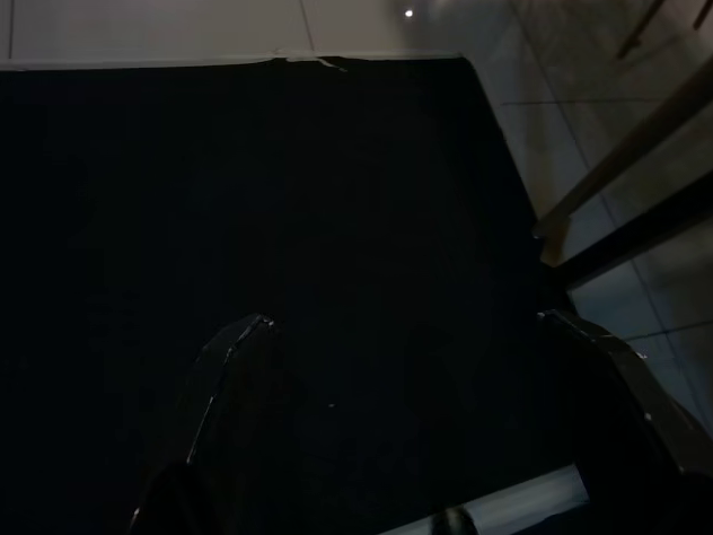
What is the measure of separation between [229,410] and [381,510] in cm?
65.7

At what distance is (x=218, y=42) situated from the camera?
0.920 m

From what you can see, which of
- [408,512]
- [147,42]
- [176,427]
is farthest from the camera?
[147,42]

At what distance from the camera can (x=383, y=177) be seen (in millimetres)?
880

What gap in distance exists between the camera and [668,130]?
2.263 ft

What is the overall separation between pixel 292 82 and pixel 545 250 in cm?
60.8

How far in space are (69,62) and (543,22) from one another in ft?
3.659

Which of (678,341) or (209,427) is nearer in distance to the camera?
(209,427)

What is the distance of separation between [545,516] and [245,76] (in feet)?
3.074

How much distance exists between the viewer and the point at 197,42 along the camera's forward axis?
912 millimetres

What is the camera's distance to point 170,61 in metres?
0.876

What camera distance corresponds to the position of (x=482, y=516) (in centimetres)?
67.5

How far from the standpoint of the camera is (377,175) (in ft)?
2.886

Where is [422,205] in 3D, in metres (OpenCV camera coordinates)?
(0.127, -0.119, 0.879)

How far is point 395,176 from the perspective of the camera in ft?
2.916

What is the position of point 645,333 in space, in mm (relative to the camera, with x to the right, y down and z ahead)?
(564, 129, 879)

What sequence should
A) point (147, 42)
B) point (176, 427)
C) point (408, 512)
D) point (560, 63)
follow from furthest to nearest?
1. point (560, 63)
2. point (147, 42)
3. point (408, 512)
4. point (176, 427)

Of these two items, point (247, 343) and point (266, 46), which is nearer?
point (247, 343)

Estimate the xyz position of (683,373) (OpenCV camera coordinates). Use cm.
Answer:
(62.7, 20.3, 86.5)

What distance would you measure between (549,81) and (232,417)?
123.7cm

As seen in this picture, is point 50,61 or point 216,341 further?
point 50,61

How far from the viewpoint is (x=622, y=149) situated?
760 millimetres

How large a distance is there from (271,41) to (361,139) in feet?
0.957
